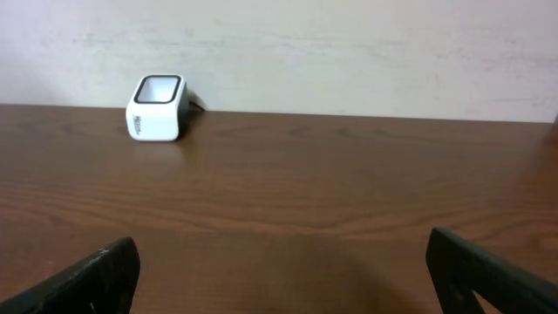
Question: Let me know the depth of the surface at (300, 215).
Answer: Estimated at 348 millimetres.

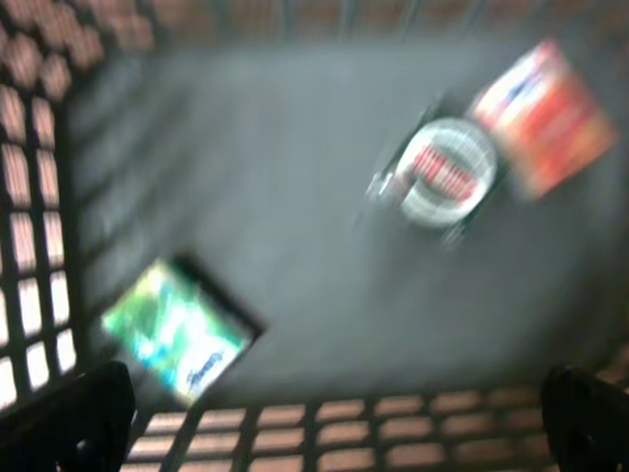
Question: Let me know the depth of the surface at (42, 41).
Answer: Estimated at 235 millimetres.

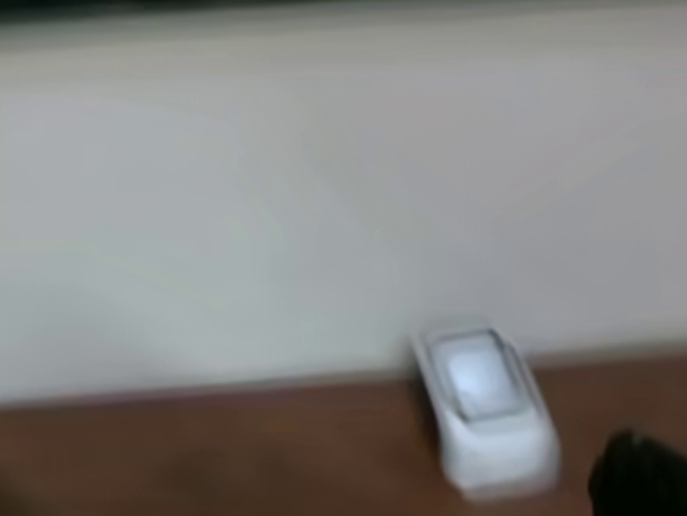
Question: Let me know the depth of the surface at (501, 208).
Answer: Estimated at 696 millimetres.

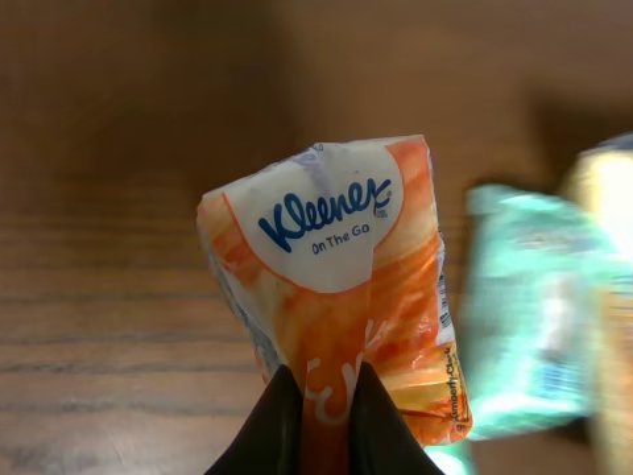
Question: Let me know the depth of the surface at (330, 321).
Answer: Estimated at 84 millimetres.

